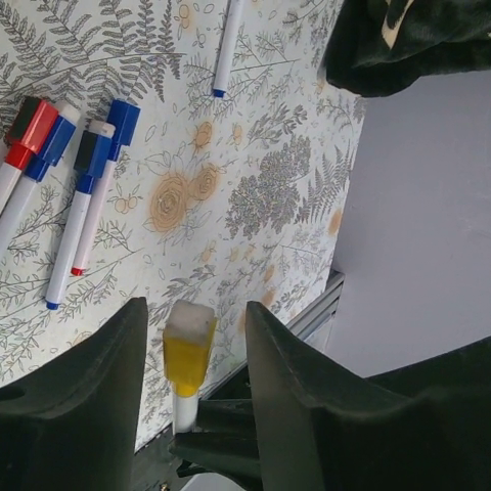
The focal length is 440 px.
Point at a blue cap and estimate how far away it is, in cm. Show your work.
Position in the image: (122, 118)
Endpoints: (110, 158), (127, 103)
Span in pixels = √((127 - 110)² + (158 - 103)²) = 58 px
Physical span ≈ 3.2 cm
Distance = focal length × physical span / span in pixels = 440 × 3.2 / 58 = 24.3 cm
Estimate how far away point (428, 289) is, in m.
0.663
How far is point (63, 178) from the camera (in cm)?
24.2
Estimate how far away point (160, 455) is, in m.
0.435
